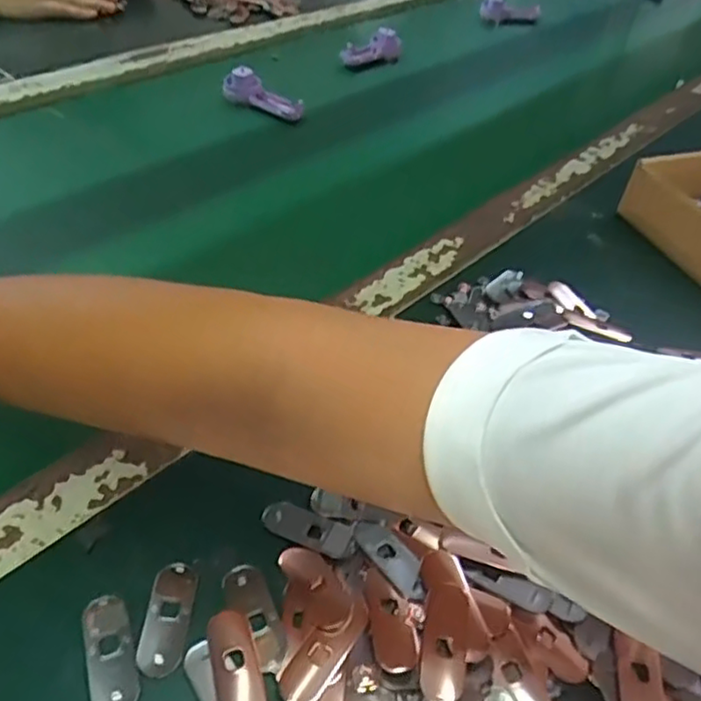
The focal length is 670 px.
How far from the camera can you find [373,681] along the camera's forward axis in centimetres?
27.8

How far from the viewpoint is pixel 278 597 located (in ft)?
1.00

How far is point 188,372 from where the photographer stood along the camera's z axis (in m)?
0.24

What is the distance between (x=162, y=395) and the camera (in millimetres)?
249

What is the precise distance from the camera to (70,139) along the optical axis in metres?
0.62

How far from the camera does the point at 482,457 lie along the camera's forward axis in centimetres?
21.5

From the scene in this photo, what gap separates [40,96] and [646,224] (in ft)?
1.89

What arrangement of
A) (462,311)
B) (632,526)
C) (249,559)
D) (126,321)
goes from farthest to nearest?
(462,311) > (249,559) > (126,321) > (632,526)

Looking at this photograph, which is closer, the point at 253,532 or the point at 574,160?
the point at 253,532

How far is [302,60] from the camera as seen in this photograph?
0.83m

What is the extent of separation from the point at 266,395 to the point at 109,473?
5.99 inches

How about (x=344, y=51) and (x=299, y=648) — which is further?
(x=344, y=51)

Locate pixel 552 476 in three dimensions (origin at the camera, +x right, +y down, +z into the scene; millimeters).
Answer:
(62, 39, 208)

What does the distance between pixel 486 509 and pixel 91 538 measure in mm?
196

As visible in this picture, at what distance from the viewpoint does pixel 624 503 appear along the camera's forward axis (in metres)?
0.20

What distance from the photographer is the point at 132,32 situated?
0.89m

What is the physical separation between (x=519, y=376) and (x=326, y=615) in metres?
0.15

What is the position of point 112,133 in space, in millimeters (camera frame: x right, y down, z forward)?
(-229, -209, 647)

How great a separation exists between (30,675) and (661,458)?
0.25 m

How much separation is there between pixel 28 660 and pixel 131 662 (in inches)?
1.62

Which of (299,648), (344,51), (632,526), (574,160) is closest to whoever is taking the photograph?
(632,526)

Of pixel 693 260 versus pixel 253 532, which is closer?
pixel 253 532

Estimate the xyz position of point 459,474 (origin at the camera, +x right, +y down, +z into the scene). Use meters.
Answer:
(0.036, 0.041, 0.220)
